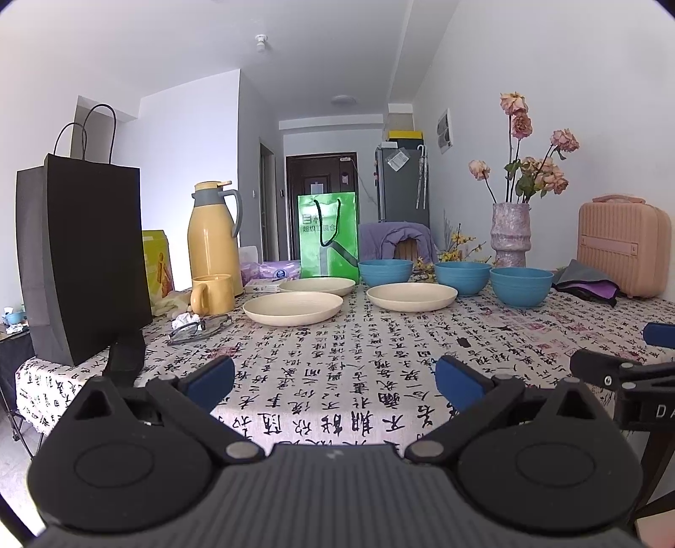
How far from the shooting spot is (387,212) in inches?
136.04

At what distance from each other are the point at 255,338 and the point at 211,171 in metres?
2.96

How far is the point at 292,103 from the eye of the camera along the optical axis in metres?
3.88

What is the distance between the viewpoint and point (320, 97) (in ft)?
12.29

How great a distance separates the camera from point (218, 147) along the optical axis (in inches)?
113.83

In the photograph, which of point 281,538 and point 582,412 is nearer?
point 281,538

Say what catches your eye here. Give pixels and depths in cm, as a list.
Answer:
- desk [337,358]: 40.9 cm

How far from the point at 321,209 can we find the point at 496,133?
1.34m

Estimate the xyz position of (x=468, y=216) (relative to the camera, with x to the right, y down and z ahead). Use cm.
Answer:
(100.0, -48.6, 220.1)

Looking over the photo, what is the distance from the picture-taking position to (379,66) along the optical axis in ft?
9.42

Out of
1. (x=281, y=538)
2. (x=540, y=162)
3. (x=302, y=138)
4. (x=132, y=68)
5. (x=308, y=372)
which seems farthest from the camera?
(x=302, y=138)

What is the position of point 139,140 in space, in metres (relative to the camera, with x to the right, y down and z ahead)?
(-2.290, -1.640, 2.886)

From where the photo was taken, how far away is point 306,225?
2.999 ft

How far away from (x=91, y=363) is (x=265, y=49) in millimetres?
3140

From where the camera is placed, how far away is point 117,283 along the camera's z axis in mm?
474

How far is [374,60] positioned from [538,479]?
359.5 cm

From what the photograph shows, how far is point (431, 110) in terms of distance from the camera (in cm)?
276.8

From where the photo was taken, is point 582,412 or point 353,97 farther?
point 353,97
